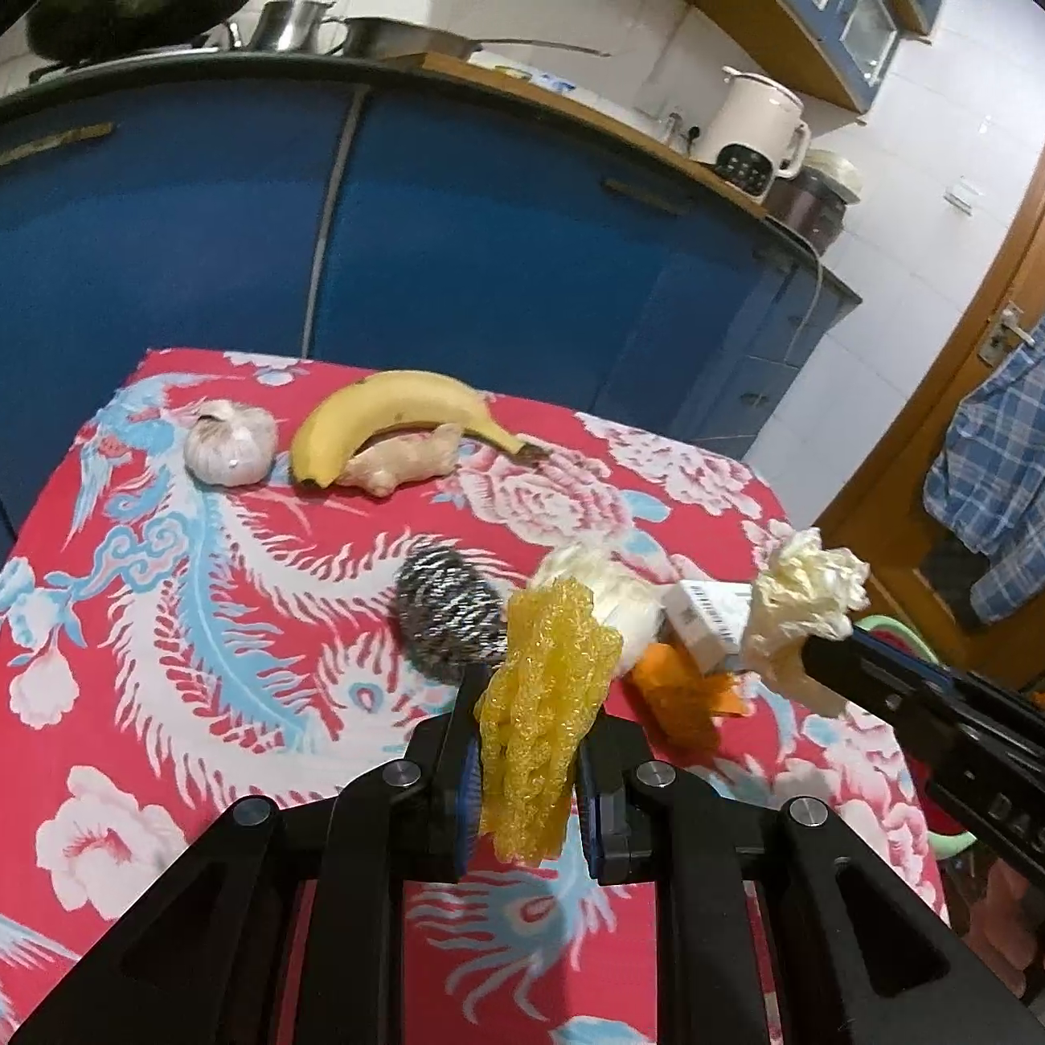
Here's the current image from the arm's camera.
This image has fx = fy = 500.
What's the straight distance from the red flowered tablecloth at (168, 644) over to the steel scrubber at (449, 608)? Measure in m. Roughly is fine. Approx. 0.12 meters
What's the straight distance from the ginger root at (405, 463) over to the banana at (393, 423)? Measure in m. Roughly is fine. Approx. 0.04 meters
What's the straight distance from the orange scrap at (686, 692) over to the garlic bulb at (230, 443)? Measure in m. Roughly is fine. Approx. 0.26 meters
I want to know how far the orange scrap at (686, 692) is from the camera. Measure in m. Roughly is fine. Approx. 0.22 meters
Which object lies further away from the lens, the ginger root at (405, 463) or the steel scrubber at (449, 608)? The ginger root
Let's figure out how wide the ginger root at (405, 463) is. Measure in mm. Approx. 30 millimeters
